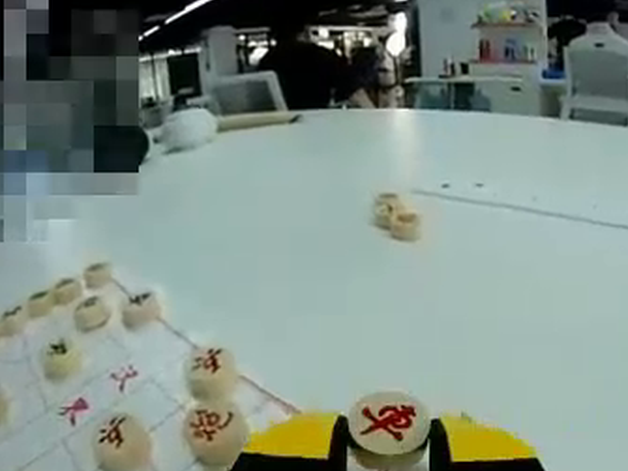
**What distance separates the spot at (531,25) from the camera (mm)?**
Around 2921 millimeters

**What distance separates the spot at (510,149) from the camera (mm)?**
Around 503 millimeters

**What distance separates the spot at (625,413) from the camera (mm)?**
Around 112 millimeters

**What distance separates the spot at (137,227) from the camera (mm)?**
Around 409 millimeters

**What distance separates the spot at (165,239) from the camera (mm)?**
Around 367 millimeters

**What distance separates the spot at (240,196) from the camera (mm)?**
Around 456 millimeters

